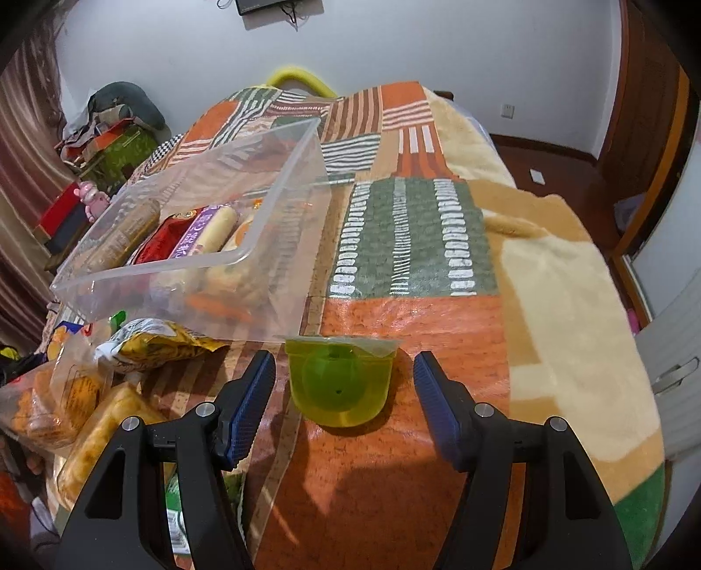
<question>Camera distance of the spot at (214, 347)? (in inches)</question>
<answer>5.6 in</answer>
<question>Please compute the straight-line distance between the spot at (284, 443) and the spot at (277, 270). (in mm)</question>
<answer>83 mm</answer>
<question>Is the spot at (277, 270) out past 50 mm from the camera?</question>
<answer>Yep</answer>
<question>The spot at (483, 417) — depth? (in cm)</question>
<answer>6.6 cm</answer>
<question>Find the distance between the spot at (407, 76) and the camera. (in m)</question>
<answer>1.088 m</answer>
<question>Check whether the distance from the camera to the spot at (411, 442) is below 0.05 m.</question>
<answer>Nope</answer>
